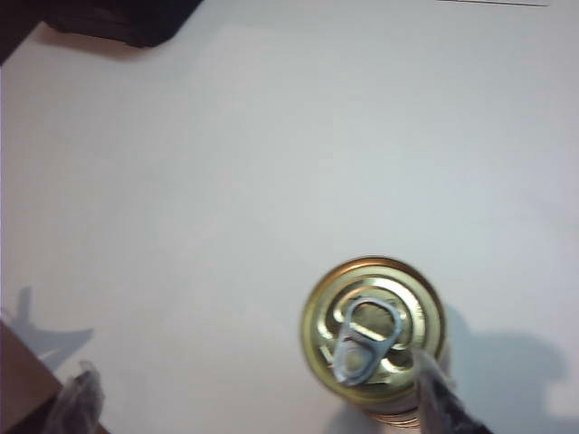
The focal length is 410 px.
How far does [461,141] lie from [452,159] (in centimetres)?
2.0

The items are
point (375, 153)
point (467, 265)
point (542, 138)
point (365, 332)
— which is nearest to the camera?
point (365, 332)

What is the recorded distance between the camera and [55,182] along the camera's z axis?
575mm

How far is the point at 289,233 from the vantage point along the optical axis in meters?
0.398

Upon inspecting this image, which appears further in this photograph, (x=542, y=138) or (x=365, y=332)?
(x=542, y=138)

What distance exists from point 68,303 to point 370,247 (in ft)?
1.126

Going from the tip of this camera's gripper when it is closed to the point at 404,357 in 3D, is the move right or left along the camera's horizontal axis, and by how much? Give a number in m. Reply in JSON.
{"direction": "right", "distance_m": 0.048}

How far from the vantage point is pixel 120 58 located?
0.661 metres

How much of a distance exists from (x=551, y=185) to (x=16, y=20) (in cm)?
101.2

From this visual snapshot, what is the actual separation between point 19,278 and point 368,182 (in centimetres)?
44.3

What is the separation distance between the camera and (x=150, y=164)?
520 mm

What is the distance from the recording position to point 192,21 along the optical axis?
0.632 m

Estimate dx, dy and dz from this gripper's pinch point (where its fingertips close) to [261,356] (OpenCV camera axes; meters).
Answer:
(-0.020, 0.084, 0.258)

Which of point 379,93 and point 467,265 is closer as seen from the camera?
point 467,265

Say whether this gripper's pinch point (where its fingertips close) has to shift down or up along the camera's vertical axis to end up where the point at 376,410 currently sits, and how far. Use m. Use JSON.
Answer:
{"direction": "down", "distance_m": 0.039}

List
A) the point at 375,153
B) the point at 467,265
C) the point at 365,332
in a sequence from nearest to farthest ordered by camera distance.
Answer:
the point at 365,332, the point at 467,265, the point at 375,153

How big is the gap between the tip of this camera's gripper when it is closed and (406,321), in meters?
0.076

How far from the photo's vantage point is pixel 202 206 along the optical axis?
1.496 feet

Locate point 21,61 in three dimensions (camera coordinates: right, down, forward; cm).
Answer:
(-52.6, -29.6, 79.2)

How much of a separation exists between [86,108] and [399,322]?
0.630 metres

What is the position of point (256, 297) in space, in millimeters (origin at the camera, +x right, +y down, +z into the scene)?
(-35, 76, 381)

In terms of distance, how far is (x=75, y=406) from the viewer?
81 millimetres

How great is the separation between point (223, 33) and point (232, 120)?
0.172m

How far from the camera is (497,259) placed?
0.319 metres

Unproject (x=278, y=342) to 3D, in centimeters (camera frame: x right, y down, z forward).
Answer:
(-1.4, 10.9, 35.4)

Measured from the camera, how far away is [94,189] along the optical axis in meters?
0.537

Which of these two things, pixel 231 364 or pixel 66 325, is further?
pixel 66 325
